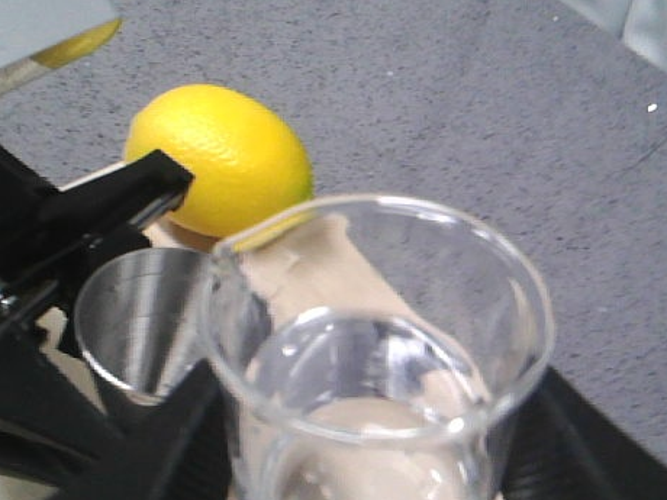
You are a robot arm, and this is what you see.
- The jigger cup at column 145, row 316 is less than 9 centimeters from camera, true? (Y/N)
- N.
